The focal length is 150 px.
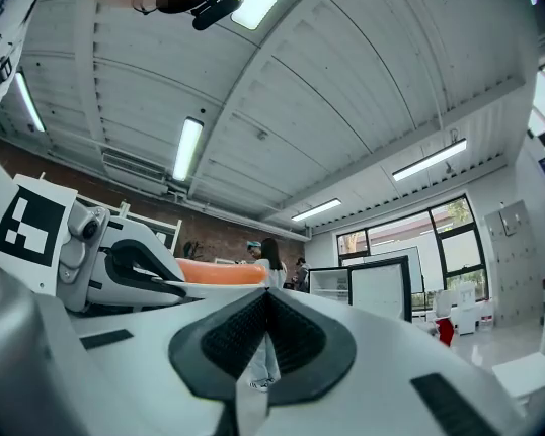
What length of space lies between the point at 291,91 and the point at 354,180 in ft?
6.324

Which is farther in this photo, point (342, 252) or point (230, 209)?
point (342, 252)

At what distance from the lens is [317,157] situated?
7.081 feet

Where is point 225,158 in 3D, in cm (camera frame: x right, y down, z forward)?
(-73.7, -93.8, 223.7)

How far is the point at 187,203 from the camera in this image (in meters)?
2.933

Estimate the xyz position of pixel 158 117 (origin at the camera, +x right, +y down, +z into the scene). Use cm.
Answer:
(-147.6, -129.8, 147.1)

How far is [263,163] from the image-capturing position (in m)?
2.334

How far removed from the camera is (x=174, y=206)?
2.965 m

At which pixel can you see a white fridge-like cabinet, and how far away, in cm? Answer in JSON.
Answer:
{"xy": [379, 285], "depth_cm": 73.3}

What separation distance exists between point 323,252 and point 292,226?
1244 millimetres

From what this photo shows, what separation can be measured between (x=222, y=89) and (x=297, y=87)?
78.0 cm

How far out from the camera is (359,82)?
1.103 metres

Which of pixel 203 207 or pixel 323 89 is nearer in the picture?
pixel 323 89

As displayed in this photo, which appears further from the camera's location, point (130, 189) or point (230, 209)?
point (230, 209)

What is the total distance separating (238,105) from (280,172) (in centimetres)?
128.3

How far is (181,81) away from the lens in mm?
1113

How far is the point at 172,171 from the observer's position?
2.423 metres

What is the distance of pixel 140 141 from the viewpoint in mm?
1764
